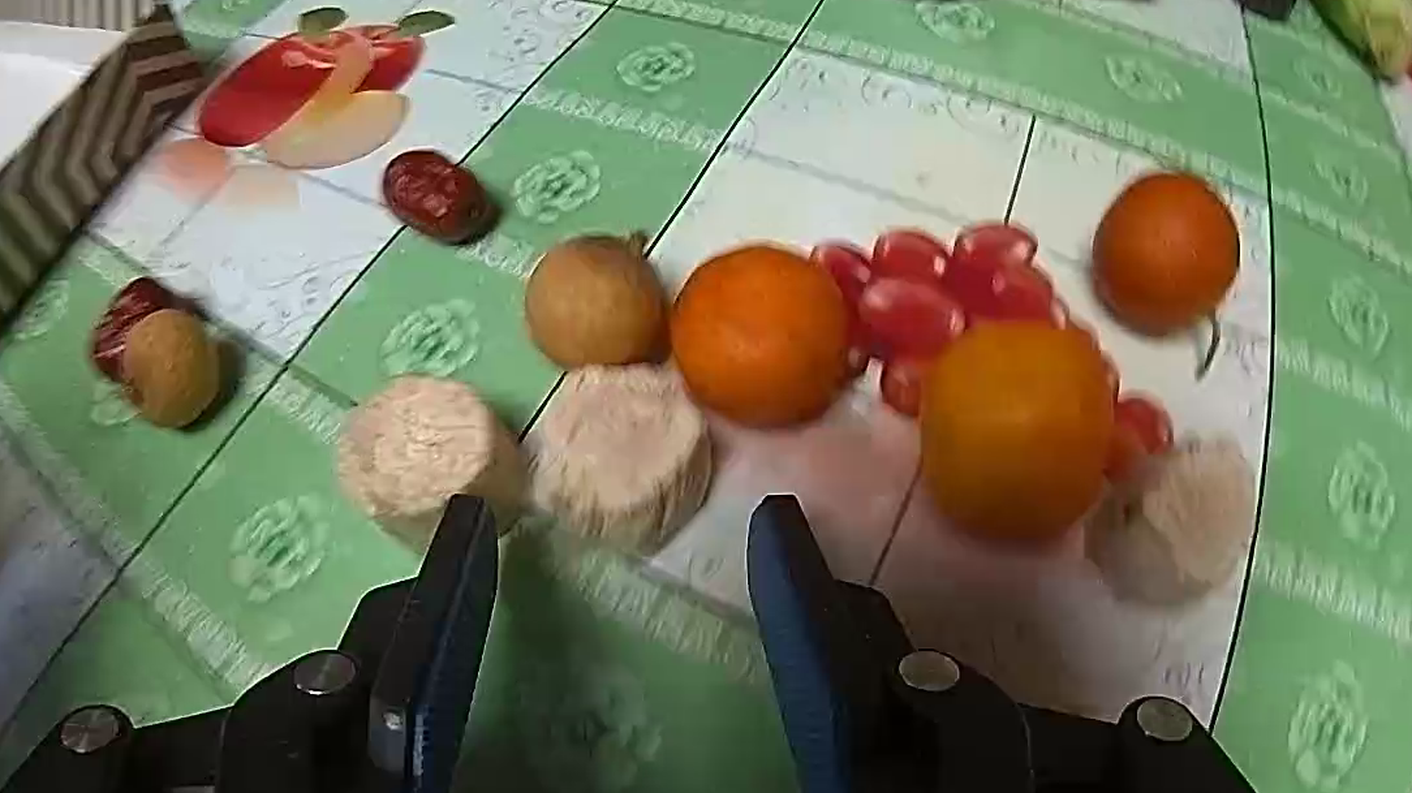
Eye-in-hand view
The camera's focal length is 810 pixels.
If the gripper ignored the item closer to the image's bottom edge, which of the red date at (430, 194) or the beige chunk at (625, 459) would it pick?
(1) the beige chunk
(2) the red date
2
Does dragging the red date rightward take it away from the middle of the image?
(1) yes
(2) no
2
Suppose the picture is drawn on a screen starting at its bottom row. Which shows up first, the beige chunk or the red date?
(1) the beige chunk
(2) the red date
1
